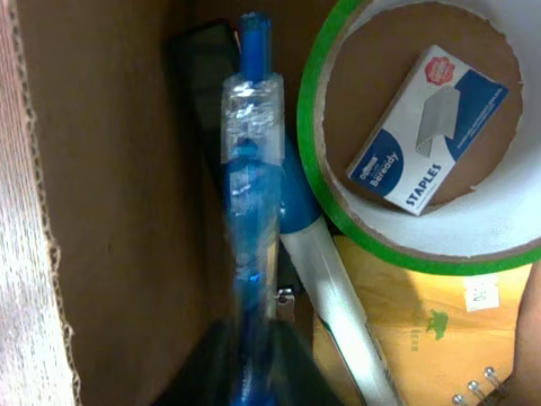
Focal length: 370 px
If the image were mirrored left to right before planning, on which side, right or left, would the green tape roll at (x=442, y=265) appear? Left.
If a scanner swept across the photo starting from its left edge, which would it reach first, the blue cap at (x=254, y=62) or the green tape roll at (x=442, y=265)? The blue cap.
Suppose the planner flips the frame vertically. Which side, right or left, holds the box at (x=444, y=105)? Right.
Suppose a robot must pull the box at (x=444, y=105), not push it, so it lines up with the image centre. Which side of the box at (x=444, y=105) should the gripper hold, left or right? Left.
